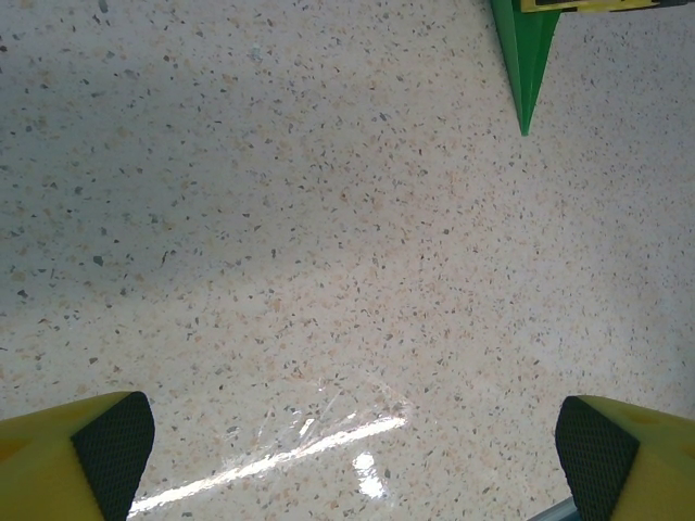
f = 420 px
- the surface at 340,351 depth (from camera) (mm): 215
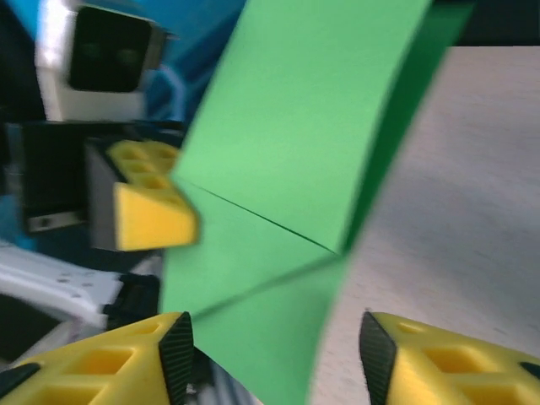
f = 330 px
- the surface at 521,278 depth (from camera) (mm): 337
